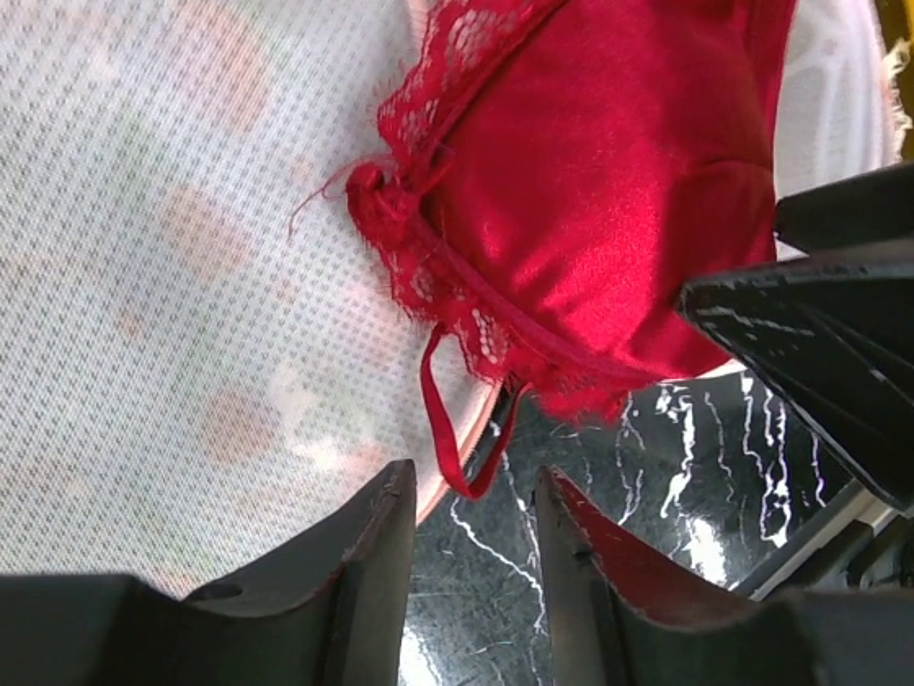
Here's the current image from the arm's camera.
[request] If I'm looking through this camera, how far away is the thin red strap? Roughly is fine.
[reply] approximately 19 centimetres
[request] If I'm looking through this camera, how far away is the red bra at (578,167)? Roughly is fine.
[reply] approximately 17 centimetres
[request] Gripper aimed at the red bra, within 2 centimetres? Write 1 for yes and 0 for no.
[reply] 0
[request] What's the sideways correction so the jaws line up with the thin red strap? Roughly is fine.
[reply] 1 centimetre to the left
